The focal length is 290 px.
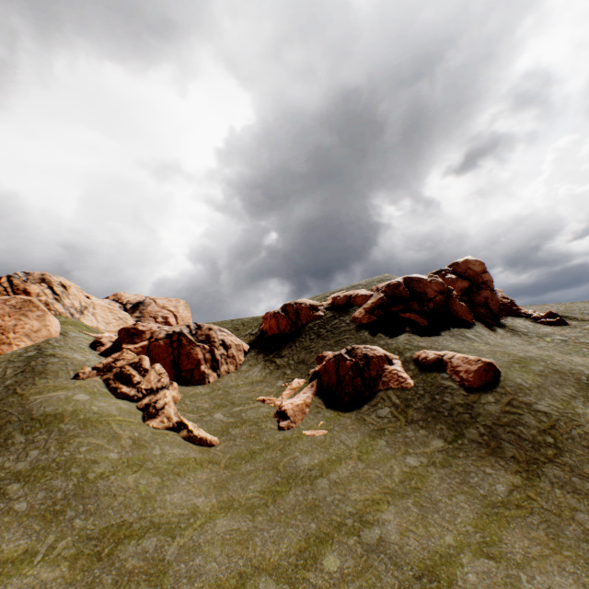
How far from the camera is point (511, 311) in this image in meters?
36.2

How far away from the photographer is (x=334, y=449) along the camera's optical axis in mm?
16375

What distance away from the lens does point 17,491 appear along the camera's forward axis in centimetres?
1141

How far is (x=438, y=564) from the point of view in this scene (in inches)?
384

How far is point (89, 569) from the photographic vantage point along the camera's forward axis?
953 cm

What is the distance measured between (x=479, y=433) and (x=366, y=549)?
879 centimetres

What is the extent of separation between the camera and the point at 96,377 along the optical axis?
2059 cm

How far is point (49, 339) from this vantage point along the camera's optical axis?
1031 inches

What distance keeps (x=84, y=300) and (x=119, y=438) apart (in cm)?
4486

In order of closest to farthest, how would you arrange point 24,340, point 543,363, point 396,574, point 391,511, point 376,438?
1. point 396,574
2. point 391,511
3. point 376,438
4. point 543,363
5. point 24,340

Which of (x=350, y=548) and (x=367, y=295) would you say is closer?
(x=350, y=548)

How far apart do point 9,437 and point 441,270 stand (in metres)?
41.6

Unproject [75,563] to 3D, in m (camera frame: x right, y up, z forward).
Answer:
(-7.15, -8.77, 9.59)

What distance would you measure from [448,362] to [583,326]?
2322cm

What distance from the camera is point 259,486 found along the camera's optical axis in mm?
13906

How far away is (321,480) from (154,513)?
7.25m

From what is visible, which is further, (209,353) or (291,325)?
(291,325)

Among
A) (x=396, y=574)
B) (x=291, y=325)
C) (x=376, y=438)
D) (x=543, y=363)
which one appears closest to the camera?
(x=396, y=574)

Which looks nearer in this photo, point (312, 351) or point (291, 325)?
point (312, 351)

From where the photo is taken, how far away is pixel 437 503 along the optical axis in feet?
40.3

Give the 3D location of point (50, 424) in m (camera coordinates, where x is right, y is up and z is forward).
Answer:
(-12.24, -6.52, 14.75)

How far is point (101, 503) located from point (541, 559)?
15969 millimetres

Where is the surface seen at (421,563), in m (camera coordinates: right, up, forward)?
(4.21, -8.95, 9.80)
